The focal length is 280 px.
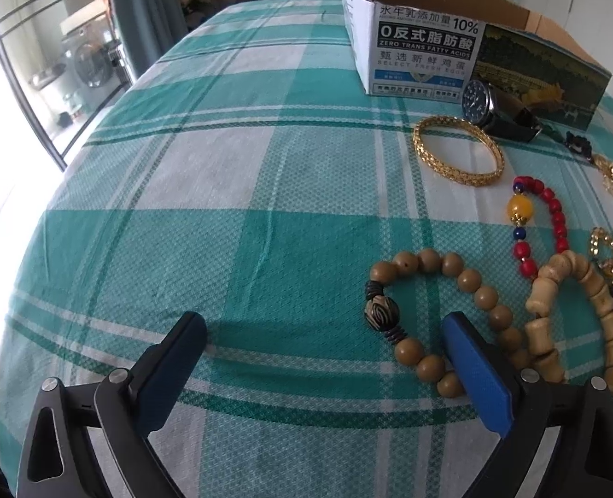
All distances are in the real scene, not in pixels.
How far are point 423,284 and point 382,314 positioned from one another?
28 mm

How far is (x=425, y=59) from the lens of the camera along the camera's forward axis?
6.49 inches

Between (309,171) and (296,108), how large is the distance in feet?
0.230

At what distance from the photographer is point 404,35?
15.1cm

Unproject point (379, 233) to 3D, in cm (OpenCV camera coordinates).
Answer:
(3.5, -0.7, 13.4)

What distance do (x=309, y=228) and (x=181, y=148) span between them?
11.6cm

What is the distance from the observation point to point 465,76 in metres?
0.170

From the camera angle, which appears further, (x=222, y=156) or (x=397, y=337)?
(x=222, y=156)

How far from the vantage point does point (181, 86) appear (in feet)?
0.768

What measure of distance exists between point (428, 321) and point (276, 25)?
43.0cm

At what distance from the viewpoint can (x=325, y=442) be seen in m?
0.089

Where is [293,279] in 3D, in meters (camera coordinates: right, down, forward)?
(-0.006, 0.013, 0.125)

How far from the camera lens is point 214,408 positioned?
9.7 cm

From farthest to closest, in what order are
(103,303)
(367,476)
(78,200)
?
(78,200) → (103,303) → (367,476)

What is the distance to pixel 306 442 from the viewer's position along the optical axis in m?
0.090

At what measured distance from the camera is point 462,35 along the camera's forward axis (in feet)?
0.458

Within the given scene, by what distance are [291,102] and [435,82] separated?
0.117 meters

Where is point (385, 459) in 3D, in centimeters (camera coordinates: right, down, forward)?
(2.8, 8.0, 8.3)

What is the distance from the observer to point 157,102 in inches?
8.79

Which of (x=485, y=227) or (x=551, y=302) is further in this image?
(x=485, y=227)

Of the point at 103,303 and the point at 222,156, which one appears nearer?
the point at 103,303

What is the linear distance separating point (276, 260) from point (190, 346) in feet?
0.179

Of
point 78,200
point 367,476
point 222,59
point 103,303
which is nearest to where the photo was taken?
point 367,476
